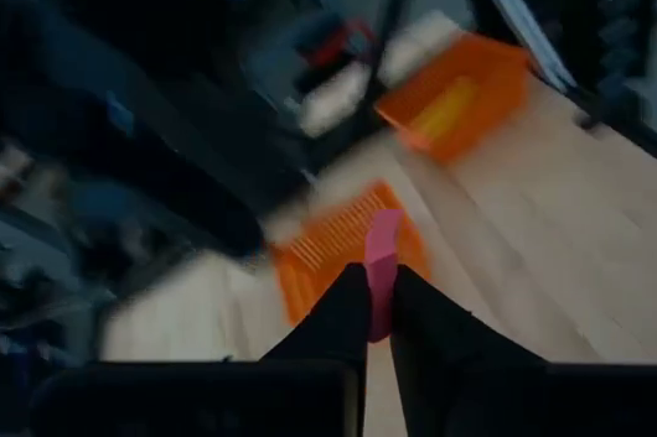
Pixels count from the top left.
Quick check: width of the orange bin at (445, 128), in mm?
Approximately 164 millimeters.
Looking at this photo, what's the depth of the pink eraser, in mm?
Approximately 101 millimeters.
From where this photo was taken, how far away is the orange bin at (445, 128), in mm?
Approximately 456 millimeters.
